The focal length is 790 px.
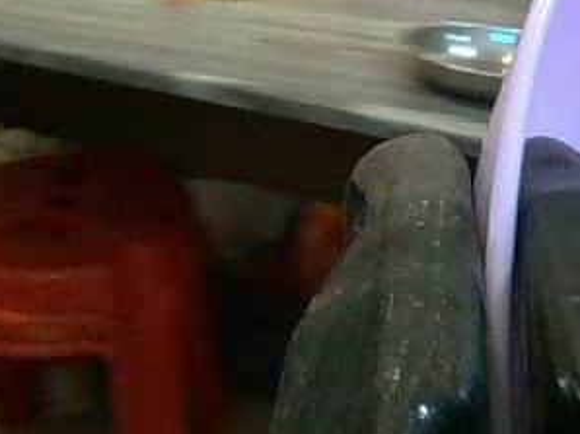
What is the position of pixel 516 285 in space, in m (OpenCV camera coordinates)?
(0.020, 0.006, 0.068)

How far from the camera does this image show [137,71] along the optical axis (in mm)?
606

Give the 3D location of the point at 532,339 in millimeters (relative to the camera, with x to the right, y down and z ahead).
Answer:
(19, 10, 62)

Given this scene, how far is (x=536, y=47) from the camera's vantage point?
0.075 m

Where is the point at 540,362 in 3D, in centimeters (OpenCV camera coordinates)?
(1.9, 1.1, 6.0)

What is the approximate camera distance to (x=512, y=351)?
6.7 centimetres

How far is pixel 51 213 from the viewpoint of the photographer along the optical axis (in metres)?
0.912

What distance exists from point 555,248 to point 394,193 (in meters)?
0.016

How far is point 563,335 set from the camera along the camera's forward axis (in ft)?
0.196

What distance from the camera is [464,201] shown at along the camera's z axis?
0.241ft

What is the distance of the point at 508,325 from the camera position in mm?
68

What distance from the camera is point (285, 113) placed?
56.9 centimetres

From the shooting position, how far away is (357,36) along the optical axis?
740mm

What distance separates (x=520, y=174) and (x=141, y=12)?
29.09 inches

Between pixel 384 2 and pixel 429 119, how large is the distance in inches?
13.79
